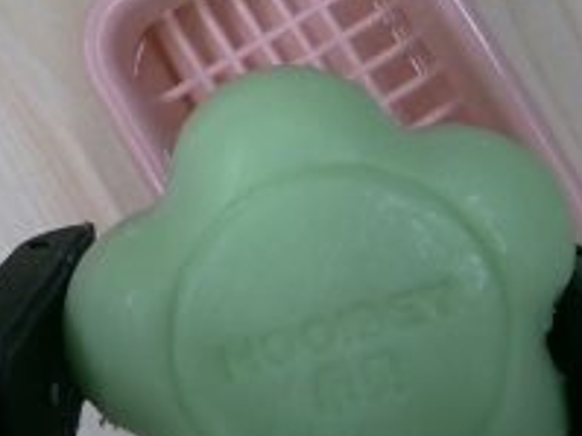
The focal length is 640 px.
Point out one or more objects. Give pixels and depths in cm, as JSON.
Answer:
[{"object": "pink dish", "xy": [320, 1], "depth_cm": 15.6}, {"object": "green soap", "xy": [323, 335], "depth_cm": 6.7}]

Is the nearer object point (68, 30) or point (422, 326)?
point (422, 326)

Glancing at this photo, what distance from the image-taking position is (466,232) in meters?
0.069

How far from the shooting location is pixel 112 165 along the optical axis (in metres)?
0.171

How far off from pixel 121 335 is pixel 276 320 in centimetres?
1.8

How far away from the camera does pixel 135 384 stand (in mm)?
70

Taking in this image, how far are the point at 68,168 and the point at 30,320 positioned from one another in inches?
4.28

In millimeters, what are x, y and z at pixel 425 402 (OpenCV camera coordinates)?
(14, 19, 68)

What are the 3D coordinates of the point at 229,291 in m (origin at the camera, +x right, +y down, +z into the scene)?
(-0.007, 0.008, 0.067)

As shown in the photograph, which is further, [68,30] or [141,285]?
[68,30]

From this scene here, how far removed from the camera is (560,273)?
0.257 feet

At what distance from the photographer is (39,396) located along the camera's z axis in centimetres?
7.0

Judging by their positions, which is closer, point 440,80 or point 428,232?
point 428,232

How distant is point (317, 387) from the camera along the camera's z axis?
6.7cm

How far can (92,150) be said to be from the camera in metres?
0.170

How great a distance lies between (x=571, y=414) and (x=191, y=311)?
49mm

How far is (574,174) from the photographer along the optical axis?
0.151 m
